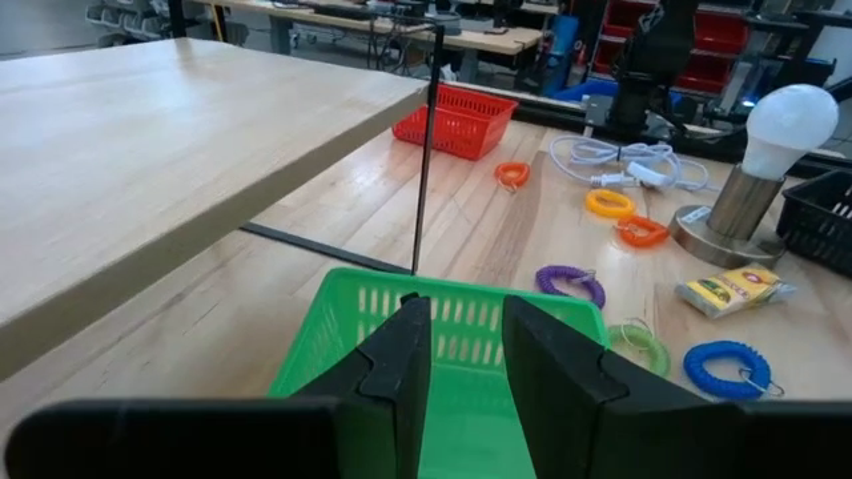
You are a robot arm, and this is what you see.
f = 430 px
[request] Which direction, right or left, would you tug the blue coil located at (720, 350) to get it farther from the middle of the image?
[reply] right
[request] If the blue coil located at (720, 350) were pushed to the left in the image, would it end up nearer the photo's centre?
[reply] yes
